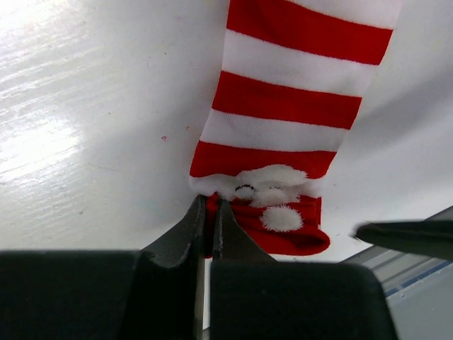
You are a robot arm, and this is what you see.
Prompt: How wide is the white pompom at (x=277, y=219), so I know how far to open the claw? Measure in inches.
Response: 0.5in

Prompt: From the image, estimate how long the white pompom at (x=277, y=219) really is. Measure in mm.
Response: 22mm

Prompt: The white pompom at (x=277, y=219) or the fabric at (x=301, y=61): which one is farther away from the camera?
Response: The white pompom

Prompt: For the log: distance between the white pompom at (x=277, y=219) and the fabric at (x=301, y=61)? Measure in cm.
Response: 8.1cm

